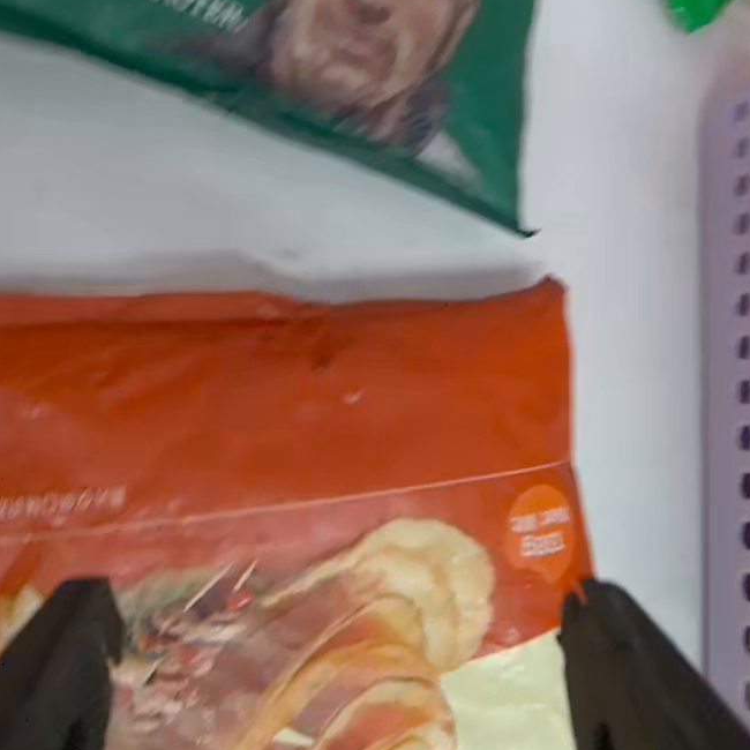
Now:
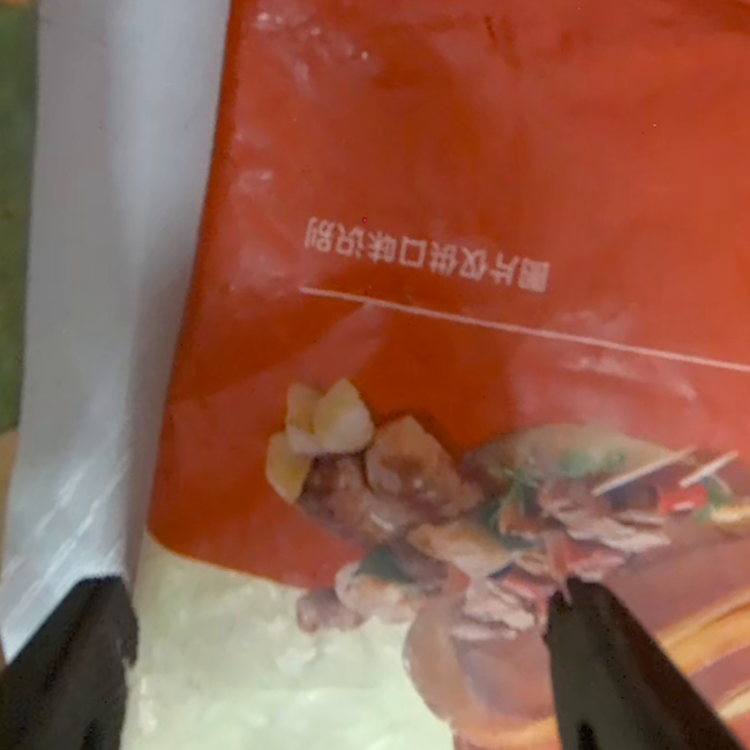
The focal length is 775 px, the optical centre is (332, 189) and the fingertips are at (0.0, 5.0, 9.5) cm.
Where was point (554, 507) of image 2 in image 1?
[166, 625]
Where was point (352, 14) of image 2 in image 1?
[0, 393]
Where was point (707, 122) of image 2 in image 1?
[195, 390]
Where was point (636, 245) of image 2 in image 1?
[171, 464]
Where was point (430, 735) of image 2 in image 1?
out of view
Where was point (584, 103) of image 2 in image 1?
[129, 400]
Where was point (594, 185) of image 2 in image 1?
[143, 440]
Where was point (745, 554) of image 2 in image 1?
[293, 622]
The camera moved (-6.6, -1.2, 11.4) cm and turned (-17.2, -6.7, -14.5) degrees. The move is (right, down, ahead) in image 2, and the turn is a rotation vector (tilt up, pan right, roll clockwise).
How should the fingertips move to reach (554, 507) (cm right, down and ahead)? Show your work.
Same point in image 1: (166, 625)
Lens distortion: small
With the camera's turn undone = (166, 625) rotated by (17.2, 6.7, 14.5) degrees = (207, 316)
Parallax in x = 207 - 554 = -347 px
Pixels from centre = 207 - 332 = -125 px
Depth = (focal length * move right - pixels from centre * move ahead) / parallax = (775 * (-6.6) - (-125) * 11.4) / (-347) = (-5115 - (-1425)) / (-347) = -3690 / (-347) = 10.6 cm
Right of the camera ~ 3.1 cm
Down from the camera ~ 4.1 cm
Offset = (right, down, depth) - fingertips = (3.1, 4.1, 10.6) - (0.0, 5.0, 9.5) = (3.1, -0.9, 1.1) cm
Between the fingers? maybe
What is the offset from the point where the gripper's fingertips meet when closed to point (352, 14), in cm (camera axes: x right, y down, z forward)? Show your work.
Same point in image 1: (0, 393)
Lens distortion: small
With the camera's turn undone = (0, 393) rotated by (17.2, 6.7, 14.5) degrees = (98, 82)
Parallax in x = 98 - 352 = -254 px
Pixels from centre = 98 - 332 = -234 px
Depth = (focal length * move right - pixels from centre * move ahead) / parallax = (775 * (-6.6) - (-234) * 11.4) / (-254) = (-5115 - (-2667.6)) / (-254) = -2447.4 / (-254) = 9.6 cm
Right of the camera ~ 0.2 cm
Down from the camera ~ -2.0 cm
Offset = (right, down, depth) - fingertips = (0.2, -2.0, 9.6) - (0.0, 5.0, 9.5) = (0.2, -7.0, 0.1) cm
Between the fingers? no
